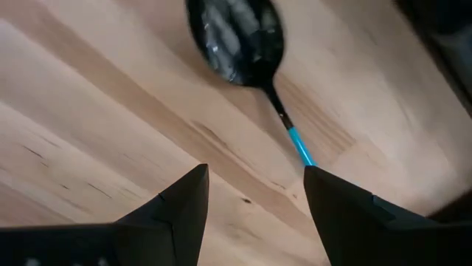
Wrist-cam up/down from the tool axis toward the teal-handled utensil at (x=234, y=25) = Up.
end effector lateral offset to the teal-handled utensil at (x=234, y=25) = Left 1.3 cm.
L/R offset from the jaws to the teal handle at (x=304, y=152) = Right 3.0 cm.
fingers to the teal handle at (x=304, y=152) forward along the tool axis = 4.3 cm.
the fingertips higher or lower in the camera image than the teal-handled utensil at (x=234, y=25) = Lower.
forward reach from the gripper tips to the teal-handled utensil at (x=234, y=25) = 2.2 cm.
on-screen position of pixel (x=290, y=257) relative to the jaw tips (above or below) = Below.
